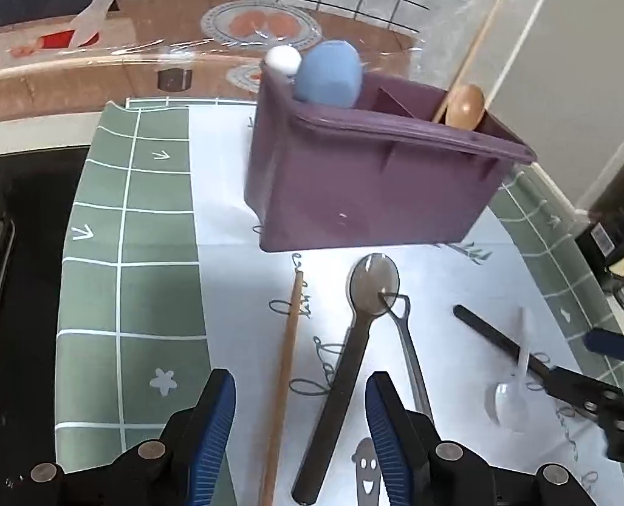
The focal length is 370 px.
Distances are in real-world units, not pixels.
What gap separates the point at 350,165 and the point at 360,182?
17 millimetres

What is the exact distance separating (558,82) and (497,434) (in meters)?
0.390

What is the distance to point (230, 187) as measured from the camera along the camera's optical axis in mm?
277

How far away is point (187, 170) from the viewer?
0.910ft

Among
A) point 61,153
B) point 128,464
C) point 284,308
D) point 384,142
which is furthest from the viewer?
point 61,153

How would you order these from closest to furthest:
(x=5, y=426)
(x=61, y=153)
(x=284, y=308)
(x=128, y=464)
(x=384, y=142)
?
(x=128, y=464), (x=5, y=426), (x=384, y=142), (x=284, y=308), (x=61, y=153)

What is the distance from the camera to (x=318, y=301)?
0.756 feet

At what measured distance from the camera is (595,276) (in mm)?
327

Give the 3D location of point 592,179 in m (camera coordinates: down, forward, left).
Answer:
(-0.085, 0.314, -0.303)

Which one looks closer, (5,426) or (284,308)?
(5,426)

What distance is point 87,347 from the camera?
15.8cm

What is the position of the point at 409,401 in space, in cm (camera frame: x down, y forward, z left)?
(8.6, 20.1, -5.8)

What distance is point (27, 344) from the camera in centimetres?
15.0

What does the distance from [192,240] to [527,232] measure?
34.1 centimetres

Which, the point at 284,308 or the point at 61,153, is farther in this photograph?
the point at 61,153

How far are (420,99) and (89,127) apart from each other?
29.1 centimetres

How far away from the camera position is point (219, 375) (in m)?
0.110

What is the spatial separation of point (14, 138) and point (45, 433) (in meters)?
0.277

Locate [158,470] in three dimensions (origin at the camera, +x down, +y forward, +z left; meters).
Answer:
(0.046, 0.065, 0.033)

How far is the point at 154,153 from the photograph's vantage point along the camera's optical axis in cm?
28.1

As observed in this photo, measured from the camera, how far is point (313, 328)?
0.217 m

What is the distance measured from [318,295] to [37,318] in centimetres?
17.0

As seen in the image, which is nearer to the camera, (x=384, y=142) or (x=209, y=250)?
(x=384, y=142)
